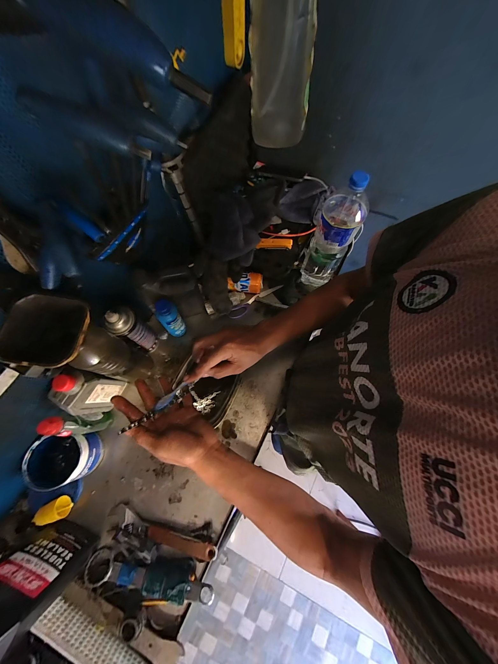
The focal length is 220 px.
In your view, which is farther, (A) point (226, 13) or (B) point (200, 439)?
(A) point (226, 13)

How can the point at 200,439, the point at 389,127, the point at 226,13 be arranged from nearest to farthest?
the point at 200,439
the point at 226,13
the point at 389,127

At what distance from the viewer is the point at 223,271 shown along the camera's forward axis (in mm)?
587

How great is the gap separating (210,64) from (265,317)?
566 mm

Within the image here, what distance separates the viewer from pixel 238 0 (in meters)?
0.411

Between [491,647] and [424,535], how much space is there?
0.055 m

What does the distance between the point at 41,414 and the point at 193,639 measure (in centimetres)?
139.5

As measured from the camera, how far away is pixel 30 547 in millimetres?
391

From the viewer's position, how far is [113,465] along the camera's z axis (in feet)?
1.695

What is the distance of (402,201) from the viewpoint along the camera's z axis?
670mm

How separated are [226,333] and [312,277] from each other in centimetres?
38.1

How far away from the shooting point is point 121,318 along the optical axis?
17.41 inches

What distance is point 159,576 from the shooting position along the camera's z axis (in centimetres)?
42.2

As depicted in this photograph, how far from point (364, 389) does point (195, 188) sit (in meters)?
0.524

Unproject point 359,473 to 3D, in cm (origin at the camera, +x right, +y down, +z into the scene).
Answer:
(12.4, 16.0, 24.9)

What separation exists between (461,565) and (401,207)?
82.6cm

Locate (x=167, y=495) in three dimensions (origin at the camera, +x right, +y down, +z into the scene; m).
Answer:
(-0.184, 0.368, 0.497)

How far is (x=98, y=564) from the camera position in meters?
0.453

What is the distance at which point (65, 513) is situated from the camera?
0.453m

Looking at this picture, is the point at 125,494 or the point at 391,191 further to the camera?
the point at 391,191

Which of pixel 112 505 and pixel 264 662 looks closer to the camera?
pixel 112 505

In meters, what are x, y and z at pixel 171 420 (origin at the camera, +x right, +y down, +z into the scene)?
(-0.129, 0.147, 0.368)

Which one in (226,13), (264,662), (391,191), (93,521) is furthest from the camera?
(264,662)
